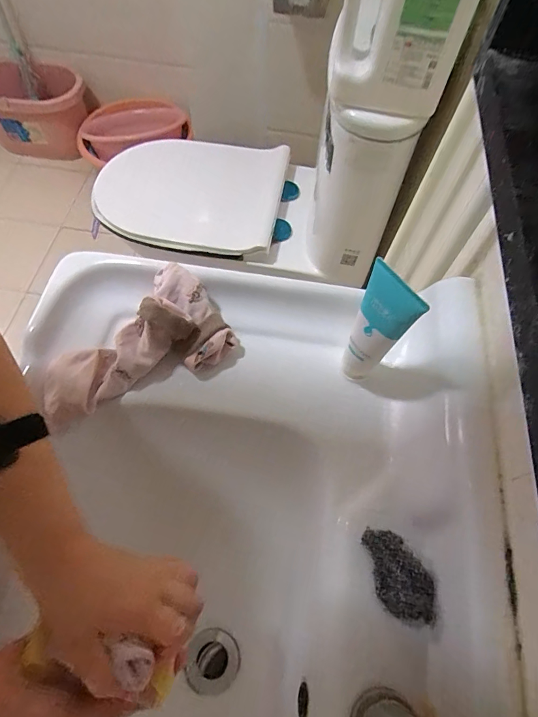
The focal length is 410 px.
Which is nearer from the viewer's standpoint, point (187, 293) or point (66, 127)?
point (187, 293)

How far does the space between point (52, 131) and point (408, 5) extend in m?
1.573

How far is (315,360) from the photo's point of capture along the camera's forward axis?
483 mm

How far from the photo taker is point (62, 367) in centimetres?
41.8

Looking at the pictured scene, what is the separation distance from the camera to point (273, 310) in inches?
19.29

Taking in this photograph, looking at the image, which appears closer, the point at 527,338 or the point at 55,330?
the point at 527,338

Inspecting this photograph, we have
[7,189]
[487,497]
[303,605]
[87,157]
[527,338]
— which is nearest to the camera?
[527,338]

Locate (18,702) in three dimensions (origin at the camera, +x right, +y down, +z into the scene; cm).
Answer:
(-16.2, 22.3, 26.4)

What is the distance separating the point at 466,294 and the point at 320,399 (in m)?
0.189

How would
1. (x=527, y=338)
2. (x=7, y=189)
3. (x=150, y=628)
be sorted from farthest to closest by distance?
(x=7, y=189) > (x=150, y=628) > (x=527, y=338)

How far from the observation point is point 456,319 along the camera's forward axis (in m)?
0.422

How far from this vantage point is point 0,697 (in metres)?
0.263

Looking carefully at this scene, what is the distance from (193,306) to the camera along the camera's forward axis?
45.9cm

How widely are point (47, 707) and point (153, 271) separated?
0.399 metres

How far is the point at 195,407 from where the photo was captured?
0.458m

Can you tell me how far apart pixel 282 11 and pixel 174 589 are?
1.346 metres

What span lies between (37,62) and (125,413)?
1.861 meters

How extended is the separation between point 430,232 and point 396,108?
184 millimetres

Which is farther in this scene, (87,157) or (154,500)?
(87,157)

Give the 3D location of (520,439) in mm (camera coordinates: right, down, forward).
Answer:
(210, 67, 340)

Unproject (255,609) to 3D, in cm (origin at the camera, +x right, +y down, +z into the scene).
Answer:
(-1.5, 28.8, 46.8)

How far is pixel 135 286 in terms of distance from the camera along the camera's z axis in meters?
0.491

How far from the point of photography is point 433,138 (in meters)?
0.616
